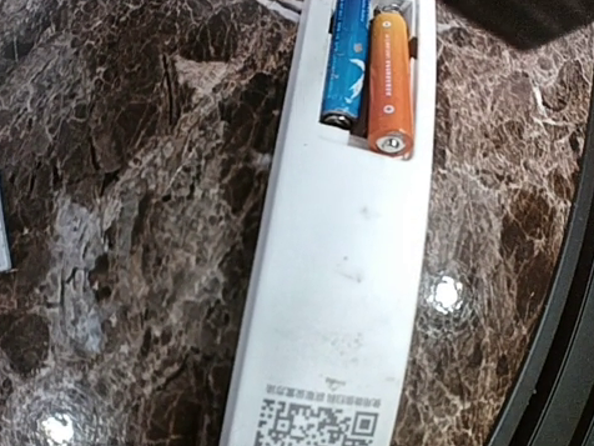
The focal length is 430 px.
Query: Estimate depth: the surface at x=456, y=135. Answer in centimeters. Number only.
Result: 12.4
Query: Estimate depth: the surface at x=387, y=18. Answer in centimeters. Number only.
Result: 10.3
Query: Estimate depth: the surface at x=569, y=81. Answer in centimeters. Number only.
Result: 14.3
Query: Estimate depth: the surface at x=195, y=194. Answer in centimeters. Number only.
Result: 10.4
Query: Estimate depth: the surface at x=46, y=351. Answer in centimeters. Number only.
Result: 9.0
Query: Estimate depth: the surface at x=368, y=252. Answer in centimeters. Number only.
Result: 8.8
